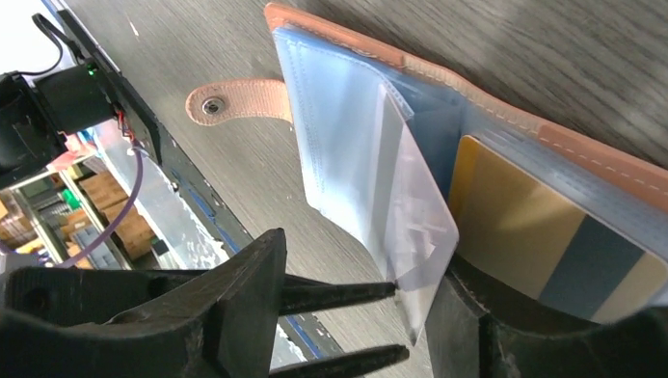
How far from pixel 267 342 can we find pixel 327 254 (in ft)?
0.413

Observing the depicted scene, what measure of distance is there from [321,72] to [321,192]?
55mm

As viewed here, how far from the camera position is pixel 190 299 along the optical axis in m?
0.087

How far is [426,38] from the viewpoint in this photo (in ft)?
0.377

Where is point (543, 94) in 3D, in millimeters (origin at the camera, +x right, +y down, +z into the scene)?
(50, -22, 96)

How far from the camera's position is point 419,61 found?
113 millimetres

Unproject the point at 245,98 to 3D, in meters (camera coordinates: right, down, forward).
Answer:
(-0.039, -0.040, 0.186)

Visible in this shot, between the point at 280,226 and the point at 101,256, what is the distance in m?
3.856

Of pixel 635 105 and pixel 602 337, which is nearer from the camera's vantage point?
pixel 602 337

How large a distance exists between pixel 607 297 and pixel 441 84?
0.064 metres

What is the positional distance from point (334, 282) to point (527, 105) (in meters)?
0.188

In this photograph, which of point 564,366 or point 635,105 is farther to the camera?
point 635,105

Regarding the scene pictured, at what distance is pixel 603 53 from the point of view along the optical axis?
82mm

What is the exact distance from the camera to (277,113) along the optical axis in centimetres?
19.2

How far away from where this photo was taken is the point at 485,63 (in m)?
0.104

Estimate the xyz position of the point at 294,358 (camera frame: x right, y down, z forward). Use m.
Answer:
(-0.042, 0.180, 0.446)

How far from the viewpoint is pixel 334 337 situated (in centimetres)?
32.4

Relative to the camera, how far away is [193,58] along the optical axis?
0.259 metres

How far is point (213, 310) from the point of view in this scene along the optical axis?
8.1cm

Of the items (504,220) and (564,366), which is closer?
(564,366)

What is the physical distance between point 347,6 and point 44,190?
15.833 feet

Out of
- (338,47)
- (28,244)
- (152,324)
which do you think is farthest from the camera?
(28,244)

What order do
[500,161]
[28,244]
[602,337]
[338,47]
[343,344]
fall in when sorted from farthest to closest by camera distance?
[28,244]
[343,344]
[338,47]
[500,161]
[602,337]
